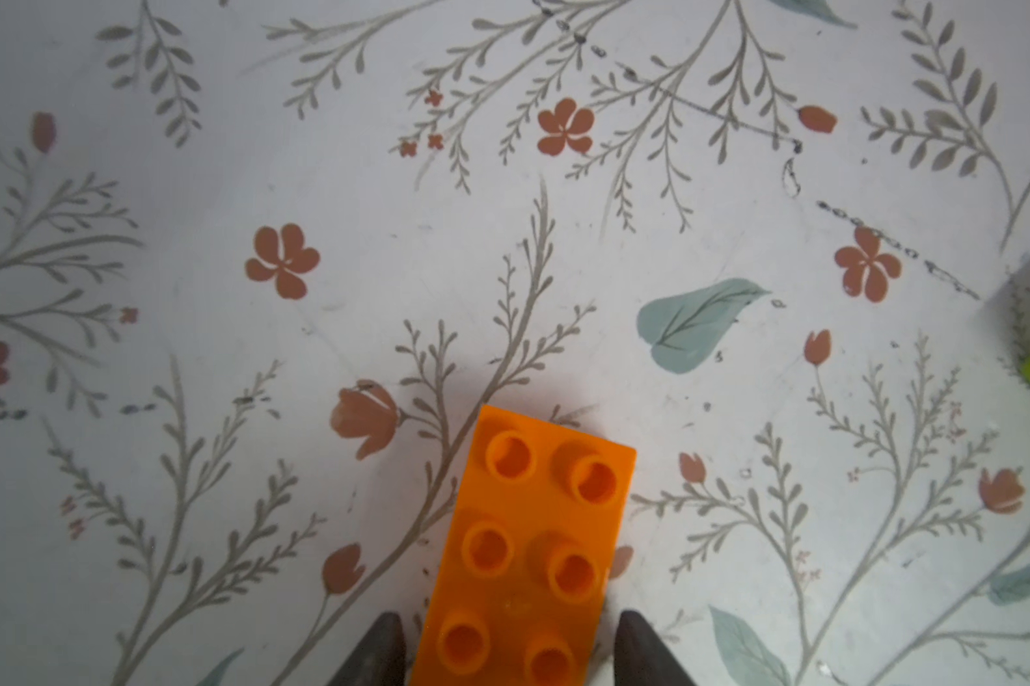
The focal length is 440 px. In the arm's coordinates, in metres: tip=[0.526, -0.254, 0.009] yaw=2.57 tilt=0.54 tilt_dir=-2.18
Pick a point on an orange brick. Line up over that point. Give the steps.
Orange brick: at (526, 593)
Going straight down, the gripper lands at: (517, 632)
Offset right in the image ~ 0.001 m
Offset up in the image ~ 0.014 m
Image right, in the arm's axes = (cos(yaw), sin(yaw)) = (cos(2.57), sin(2.57)) = (-0.841, 0.541)
Image up, in the arm's axes = (-sin(yaw), cos(yaw)) = (-0.541, -0.841)
Move = offset right * image right + offset up * image up = 0.001 * (-0.841, 0.541) + 0.014 * (-0.541, -0.841) = (-0.008, -0.011) m
New position = tip + move = (0.526, -0.254) + (-0.008, -0.011) = (0.518, -0.265) m
Length of the move = sqrt((-0.008)**2 + (-0.011)**2) = 0.014 m
Lined up already (within 0.02 m)? 0.014 < 0.02, so yes
